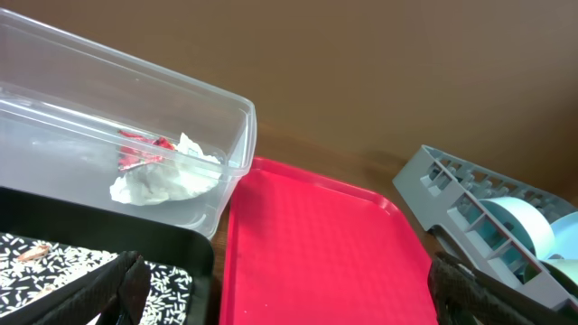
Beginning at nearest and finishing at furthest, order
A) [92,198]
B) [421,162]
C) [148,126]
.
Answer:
[92,198] → [148,126] → [421,162]

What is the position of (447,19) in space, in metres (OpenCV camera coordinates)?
(0.300, -0.275, 0.552)

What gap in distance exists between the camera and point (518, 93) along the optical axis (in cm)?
65.1

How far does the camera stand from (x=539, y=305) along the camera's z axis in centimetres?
6.1

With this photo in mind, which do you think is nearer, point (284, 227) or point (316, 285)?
point (316, 285)

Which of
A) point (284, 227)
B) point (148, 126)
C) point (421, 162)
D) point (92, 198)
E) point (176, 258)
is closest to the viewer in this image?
point (176, 258)

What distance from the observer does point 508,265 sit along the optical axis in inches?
15.61

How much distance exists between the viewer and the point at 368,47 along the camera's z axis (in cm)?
56.4

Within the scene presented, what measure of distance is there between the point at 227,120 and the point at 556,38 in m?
0.689

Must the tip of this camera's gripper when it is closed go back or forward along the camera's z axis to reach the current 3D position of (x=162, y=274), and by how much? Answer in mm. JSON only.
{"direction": "forward", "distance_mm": 162}

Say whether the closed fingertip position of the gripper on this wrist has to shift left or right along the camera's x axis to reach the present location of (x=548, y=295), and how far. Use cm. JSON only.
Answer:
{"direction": "right", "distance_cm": 30.3}

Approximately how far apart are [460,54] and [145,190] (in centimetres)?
62.5

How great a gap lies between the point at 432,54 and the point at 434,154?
206 mm

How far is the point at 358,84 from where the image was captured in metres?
0.602

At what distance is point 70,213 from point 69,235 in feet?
0.070

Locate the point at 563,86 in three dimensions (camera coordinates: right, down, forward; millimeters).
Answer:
(616, -174, 653)

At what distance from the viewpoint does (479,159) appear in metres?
0.737

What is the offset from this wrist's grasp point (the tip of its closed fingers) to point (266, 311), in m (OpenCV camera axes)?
(-0.020, 0.102, 0.172)

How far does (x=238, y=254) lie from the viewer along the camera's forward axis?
12.19 inches

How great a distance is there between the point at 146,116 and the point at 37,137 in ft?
0.396

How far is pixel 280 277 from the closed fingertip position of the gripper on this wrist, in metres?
0.227

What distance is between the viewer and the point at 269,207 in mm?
396

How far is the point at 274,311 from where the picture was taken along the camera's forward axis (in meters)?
0.271

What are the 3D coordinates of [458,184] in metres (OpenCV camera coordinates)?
(0.288, 0.036, 0.497)

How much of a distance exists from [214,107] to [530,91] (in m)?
0.698

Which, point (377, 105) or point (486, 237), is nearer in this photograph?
point (486, 237)

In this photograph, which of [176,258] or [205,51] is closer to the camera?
[176,258]
